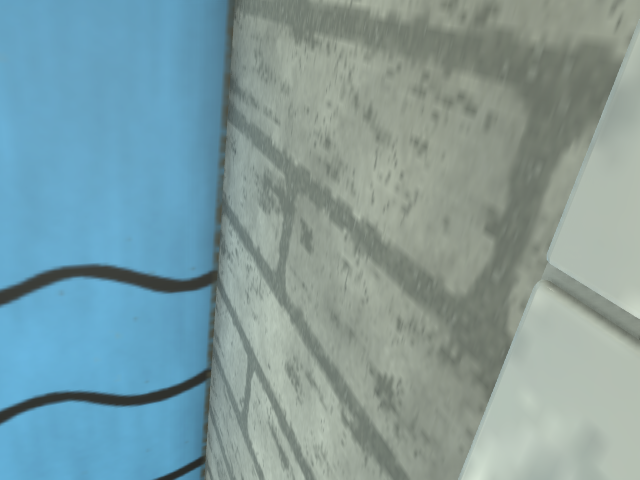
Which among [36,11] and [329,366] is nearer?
[329,366]

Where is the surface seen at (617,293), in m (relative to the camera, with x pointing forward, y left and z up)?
(0.096, -0.059, -0.011)

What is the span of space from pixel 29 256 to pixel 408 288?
0.975ft

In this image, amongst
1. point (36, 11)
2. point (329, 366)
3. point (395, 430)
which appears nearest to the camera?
point (395, 430)

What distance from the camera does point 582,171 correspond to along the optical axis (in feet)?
0.334

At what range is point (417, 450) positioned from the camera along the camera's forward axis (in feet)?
0.549

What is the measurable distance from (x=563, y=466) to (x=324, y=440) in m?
0.145

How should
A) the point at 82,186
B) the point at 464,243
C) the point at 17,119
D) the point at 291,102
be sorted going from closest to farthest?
1. the point at 464,243
2. the point at 291,102
3. the point at 17,119
4. the point at 82,186

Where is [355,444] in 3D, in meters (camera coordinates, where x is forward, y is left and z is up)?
(0.208, -0.015, -0.088)

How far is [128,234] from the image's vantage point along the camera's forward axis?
368mm

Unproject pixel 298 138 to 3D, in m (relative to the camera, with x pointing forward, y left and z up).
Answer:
(0.243, 0.011, 0.051)

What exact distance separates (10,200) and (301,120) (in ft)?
0.714

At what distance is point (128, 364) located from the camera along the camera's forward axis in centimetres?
42.0

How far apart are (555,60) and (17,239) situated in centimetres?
35.0

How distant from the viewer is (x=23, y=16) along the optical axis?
0.282 metres

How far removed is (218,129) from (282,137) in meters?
0.115

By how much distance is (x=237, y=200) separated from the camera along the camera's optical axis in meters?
0.348

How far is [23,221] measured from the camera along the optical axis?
1.092 feet

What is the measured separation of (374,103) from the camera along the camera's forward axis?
17.9 centimetres

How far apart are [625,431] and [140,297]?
0.365m

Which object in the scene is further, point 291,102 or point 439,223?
point 291,102

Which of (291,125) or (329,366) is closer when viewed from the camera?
(329,366)

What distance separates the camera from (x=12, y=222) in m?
0.330
